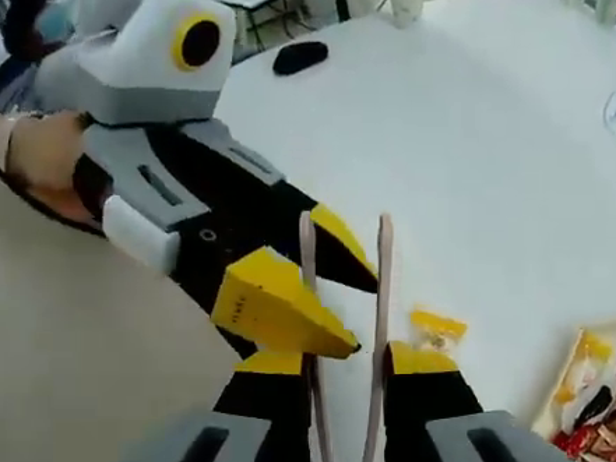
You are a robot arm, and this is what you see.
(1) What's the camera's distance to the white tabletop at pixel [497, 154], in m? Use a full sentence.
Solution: Seen from the camera, the white tabletop at pixel [497, 154] lies at a depth of 0.289 m.
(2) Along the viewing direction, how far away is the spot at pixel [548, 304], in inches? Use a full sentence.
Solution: In camera coordinates, the spot at pixel [548, 304] has a depth of 8.2 in.
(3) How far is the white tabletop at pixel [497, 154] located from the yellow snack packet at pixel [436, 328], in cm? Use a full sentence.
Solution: Measured in 3D, the distance from the white tabletop at pixel [497, 154] to the yellow snack packet at pixel [436, 328] is 21.9 cm.
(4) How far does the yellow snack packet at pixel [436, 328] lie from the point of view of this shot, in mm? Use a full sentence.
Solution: The distance between the lens and the yellow snack packet at pixel [436, 328] is 228 mm.
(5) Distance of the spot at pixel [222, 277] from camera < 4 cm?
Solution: no
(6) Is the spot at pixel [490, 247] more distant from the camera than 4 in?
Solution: yes
